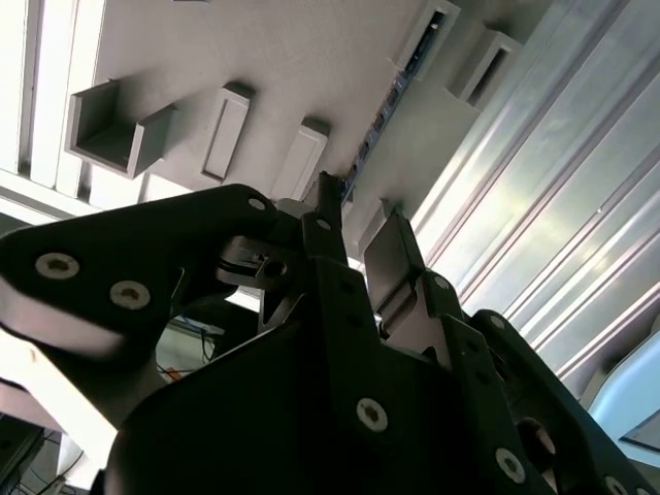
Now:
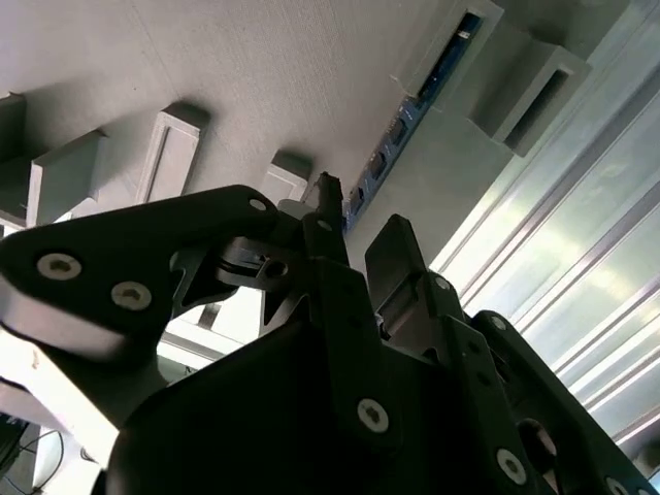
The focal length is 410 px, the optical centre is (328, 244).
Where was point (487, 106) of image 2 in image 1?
[456, 78]
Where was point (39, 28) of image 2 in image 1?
[134, 31]
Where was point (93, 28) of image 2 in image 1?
[172, 29]
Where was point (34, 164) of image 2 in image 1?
[138, 124]
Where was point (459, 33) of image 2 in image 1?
[431, 25]
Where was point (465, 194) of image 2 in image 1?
[445, 146]
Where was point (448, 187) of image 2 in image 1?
[431, 141]
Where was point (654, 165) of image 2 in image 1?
[585, 120]
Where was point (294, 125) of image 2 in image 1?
[316, 96]
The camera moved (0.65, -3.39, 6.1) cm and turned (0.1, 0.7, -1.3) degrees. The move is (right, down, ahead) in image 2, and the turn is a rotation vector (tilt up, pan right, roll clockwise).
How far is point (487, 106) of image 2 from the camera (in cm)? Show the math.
In image 1: (456, 78)
Lens distortion: small
Corrected for the turn = (456, 78) rotated by (-0.1, -0.7, 1.3) degrees = (454, 82)
Shift in x = 454 − 487 = -33 px
Pixels from centre = 454 − 328 = 126 px
Depth = (focal length × move right − pixels from centre × move ahead) ÷ shift = (410 × 0.65 − 126 × 6.1) ÷ (-33) = (266.5 − 768.6) ÷ (-33) = -502.1 ÷ (-33) = 15.2 cm
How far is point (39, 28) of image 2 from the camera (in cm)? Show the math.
In image 1: (134, 31)
Lens distortion: small
Corrected for the turn = (134, 31) rotated by (-0.1, -0.7, 1.3) degrees = (133, 26)
Shift in x = 133 − 39 = 94 px
Pixels from centre = 133 − 328 = -195 px
Depth = (focal length × move right − pixels from centre × move ahead) ÷ shift = (410 × 0.65 − (-195) × 6.1) ÷ 94 = (266.5 − (-1189.5)) ÷ 94 = 1456 ÷ 94 = 15.5 cm
